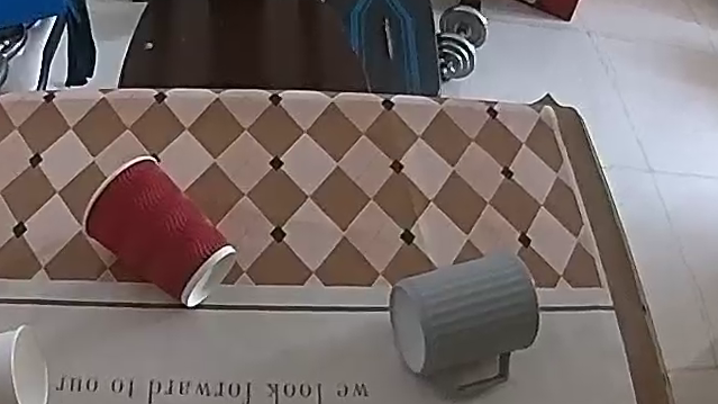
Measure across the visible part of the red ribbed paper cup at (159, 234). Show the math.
Physical size: about 7.6 cm
Opposite edges: (128, 266), (192, 202)
Apparent size = sqrt((192 - 128)^2 + (266 - 202)^2) = 91 px
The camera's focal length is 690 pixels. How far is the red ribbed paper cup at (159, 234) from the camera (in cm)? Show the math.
Depth = focal length * physical size / apparent size = 690 * 7.6 / 91 = 57.6 cm
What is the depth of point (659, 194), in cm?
167.4
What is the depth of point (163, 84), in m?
1.203
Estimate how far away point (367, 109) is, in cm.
73.0
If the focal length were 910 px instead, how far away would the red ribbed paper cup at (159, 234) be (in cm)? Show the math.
Depth = focal length * physical size / apparent size = 910 * 7.6 / 91 = 76.0 cm
